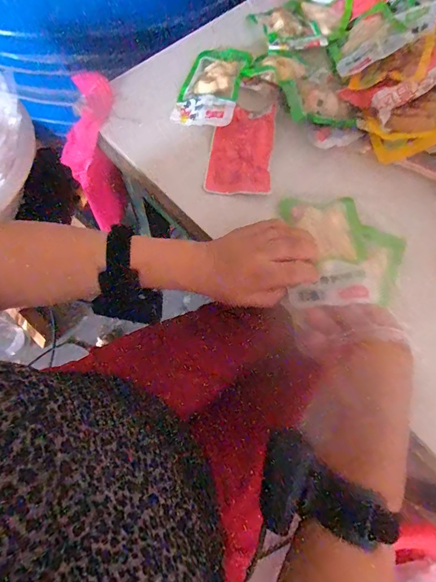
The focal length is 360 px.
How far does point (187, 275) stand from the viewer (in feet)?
1.090

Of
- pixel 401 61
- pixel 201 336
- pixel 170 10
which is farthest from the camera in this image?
pixel 170 10

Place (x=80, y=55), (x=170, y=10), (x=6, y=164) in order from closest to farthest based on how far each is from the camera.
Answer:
(x=6, y=164), (x=80, y=55), (x=170, y=10)

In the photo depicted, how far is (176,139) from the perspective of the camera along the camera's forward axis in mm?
435

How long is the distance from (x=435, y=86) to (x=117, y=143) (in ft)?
1.230

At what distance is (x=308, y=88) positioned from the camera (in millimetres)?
431

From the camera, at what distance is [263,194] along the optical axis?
0.408m

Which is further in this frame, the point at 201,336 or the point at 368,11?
the point at 368,11

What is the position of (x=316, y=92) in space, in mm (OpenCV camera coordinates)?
(119, -239, 423)

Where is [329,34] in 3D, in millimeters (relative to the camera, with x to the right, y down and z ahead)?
(154, -355, 484)

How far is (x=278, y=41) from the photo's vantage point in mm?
476

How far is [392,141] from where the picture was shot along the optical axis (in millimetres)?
408

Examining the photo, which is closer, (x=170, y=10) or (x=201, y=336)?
(x=201, y=336)

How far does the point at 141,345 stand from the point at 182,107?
0.317 meters

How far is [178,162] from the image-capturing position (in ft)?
1.390

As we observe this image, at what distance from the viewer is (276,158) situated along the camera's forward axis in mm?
418

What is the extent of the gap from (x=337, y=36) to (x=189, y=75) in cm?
21.4

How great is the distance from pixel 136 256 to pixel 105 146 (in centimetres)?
19.4

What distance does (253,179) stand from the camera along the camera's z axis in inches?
16.24

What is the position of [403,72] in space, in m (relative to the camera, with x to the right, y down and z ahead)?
(0.213, -0.250, 0.405)

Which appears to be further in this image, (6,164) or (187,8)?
(187,8)

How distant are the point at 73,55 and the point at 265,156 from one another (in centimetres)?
61.6

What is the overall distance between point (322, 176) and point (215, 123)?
14.7cm
